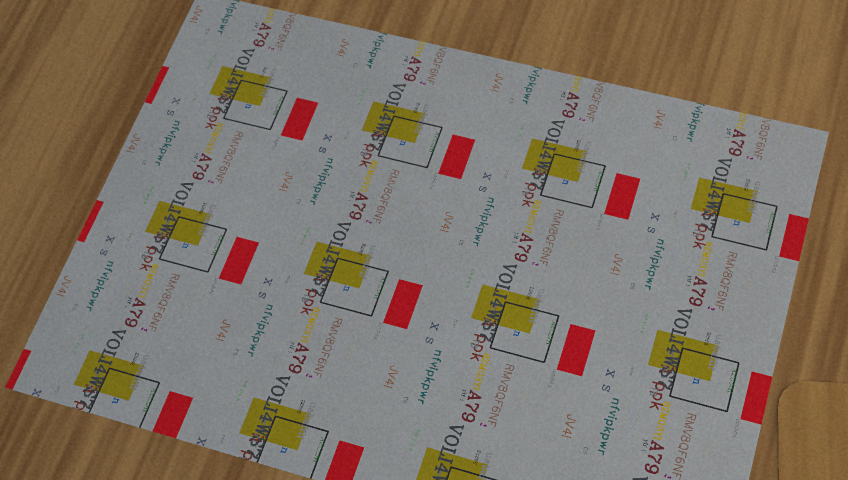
What's the length of the vector from point column 162, row 428 to point column 303, row 118? I need it in mm. Number only.
Answer: 154
dist point column 430, row 62 to point column 215, row 225? I need it in mm. Number only.
Answer: 123
Camera distance of point column 215, row 225? I need it in mm. Number only.
Answer: 604
Compute the depth of point column 711, row 116 in camera coordinates. I need it in mm. Number only.
Answer: 610
How far into the scene is point column 204, row 206, counting from the camera? I need it in mm. Number only.
Answer: 609
